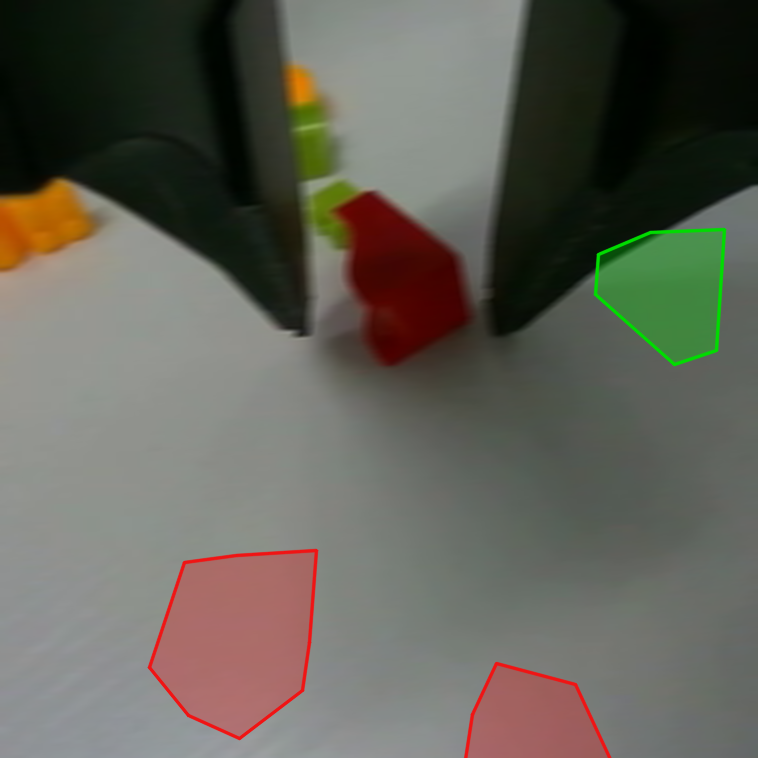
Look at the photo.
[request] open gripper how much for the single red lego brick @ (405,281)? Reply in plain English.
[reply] About 0.8 in, judging by the image.
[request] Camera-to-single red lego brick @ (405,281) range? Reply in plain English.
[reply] 5.6 in.
